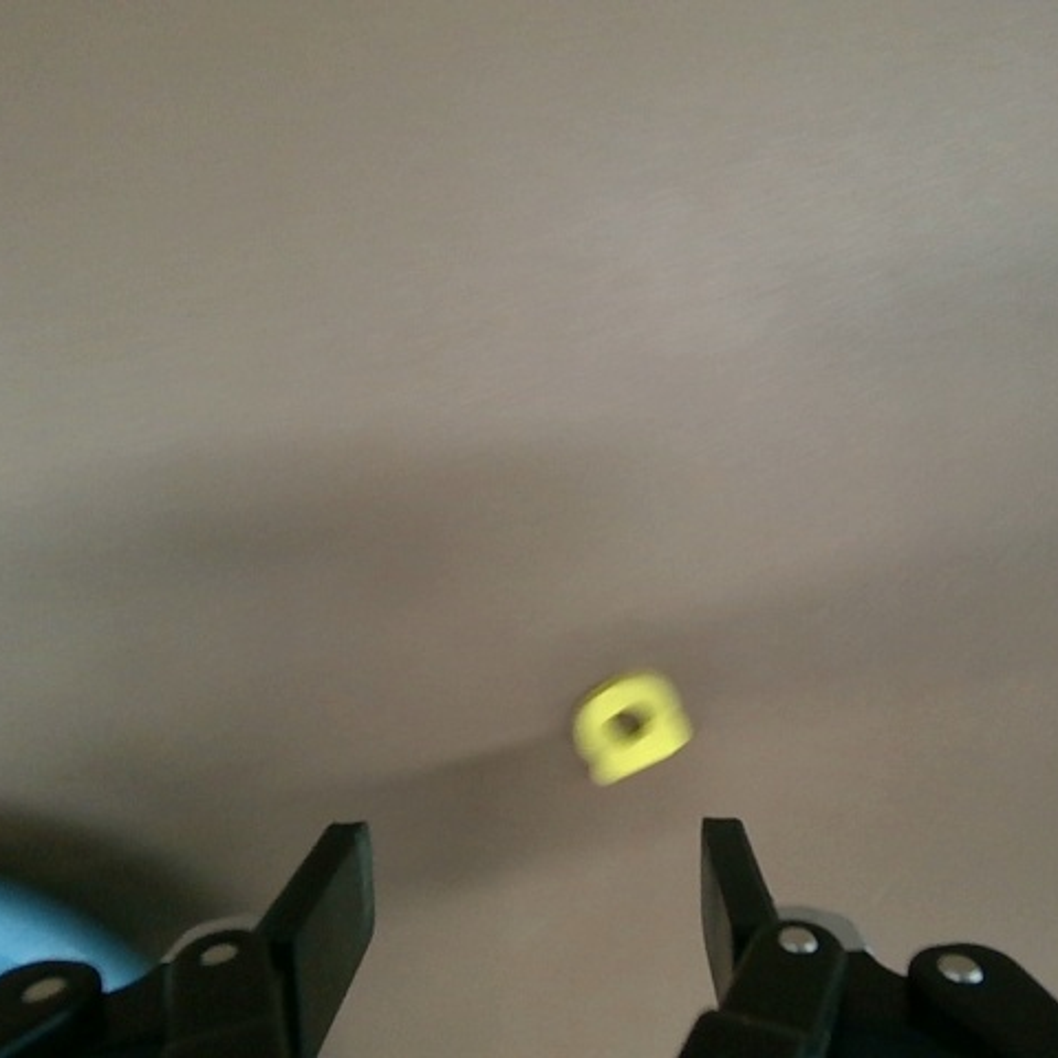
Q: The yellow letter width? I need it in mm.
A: Approx. 32 millimeters
